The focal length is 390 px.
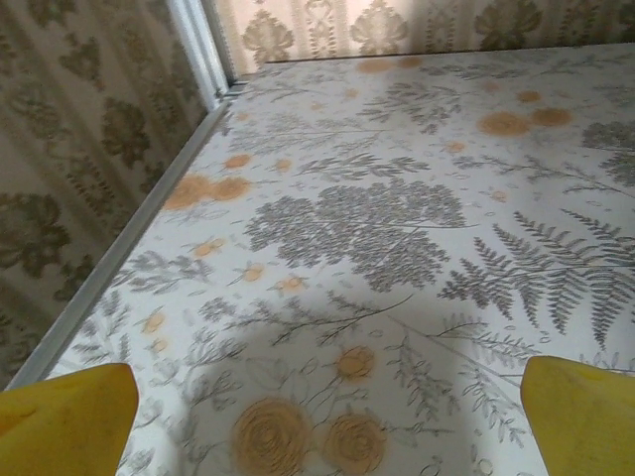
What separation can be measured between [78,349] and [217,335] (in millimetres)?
90

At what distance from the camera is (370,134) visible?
354 mm

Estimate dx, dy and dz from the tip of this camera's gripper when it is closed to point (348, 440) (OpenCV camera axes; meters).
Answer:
(0.011, 0.061, 0.087)

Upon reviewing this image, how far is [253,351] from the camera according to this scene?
8.65 inches

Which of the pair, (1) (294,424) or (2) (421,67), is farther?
(2) (421,67)

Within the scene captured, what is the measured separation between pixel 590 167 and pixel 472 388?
201 millimetres

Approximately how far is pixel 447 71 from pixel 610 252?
10.54 inches

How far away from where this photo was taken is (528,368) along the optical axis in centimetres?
9.2

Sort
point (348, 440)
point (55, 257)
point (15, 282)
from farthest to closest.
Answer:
point (55, 257) > point (15, 282) > point (348, 440)

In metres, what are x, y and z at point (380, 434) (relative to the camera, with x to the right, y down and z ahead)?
(0.028, 0.092, 0.180)

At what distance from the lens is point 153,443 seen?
0.19 meters

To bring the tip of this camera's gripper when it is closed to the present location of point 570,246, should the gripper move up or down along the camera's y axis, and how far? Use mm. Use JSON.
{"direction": "up", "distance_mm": 30}

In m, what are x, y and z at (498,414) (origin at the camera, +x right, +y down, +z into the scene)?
(0.083, 0.082, 0.179)

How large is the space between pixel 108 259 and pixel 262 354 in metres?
0.22

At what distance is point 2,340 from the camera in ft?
0.92

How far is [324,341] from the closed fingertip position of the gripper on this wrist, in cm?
12.6

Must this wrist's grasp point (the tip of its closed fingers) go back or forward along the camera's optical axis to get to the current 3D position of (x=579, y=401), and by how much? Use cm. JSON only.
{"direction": "back", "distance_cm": 2.0}

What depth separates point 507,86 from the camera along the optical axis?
1.238ft

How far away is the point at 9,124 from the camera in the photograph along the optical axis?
0.919ft

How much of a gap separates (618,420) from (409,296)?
16.5cm

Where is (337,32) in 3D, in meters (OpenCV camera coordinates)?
(0.021, -0.254, 0.472)

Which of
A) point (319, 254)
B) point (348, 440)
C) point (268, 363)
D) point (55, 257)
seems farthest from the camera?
point (55, 257)

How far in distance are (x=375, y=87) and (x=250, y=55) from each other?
20.2 cm

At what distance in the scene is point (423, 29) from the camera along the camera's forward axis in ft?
1.48

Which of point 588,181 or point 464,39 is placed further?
point 464,39

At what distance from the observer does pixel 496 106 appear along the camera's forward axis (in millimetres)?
355
